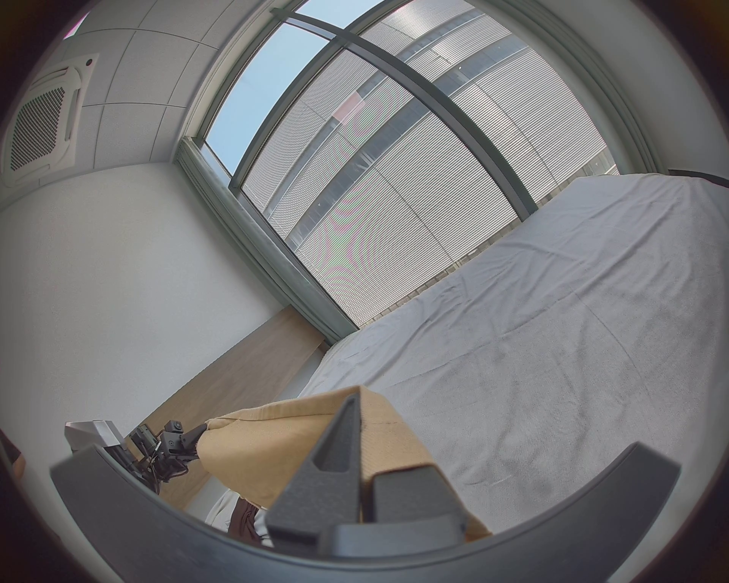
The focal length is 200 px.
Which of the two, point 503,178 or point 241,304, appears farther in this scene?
point 241,304

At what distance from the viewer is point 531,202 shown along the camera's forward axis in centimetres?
76.8

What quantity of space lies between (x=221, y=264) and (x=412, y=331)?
1454 mm

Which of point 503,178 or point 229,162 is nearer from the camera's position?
point 503,178

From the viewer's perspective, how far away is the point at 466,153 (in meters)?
0.90

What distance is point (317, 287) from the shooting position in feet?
4.72

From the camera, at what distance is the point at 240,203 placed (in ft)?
4.34

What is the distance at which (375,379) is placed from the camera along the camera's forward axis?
666 millimetres

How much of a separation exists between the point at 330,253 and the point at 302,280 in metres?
0.28

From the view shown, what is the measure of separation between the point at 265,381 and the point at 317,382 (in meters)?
0.32

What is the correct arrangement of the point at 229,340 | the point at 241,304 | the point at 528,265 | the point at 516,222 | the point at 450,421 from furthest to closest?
1. the point at 241,304
2. the point at 229,340
3. the point at 516,222
4. the point at 528,265
5. the point at 450,421

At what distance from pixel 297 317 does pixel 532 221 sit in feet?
5.30

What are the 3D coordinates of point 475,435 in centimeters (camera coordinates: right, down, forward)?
(19.0, 24.5, 26.1)

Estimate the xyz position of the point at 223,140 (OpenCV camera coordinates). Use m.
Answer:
(-1.362, -1.460, 1.345)

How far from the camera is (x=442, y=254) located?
1.15m

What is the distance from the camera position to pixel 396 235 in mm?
1203

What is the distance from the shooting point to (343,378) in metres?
0.85

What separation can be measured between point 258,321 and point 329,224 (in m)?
0.86

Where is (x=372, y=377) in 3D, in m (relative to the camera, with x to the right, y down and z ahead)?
(0.030, 0.317, 0.689)

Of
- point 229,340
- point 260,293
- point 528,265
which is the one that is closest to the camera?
point 528,265

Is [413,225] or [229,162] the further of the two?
[229,162]

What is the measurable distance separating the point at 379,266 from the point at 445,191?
629mm

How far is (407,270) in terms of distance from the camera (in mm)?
1257
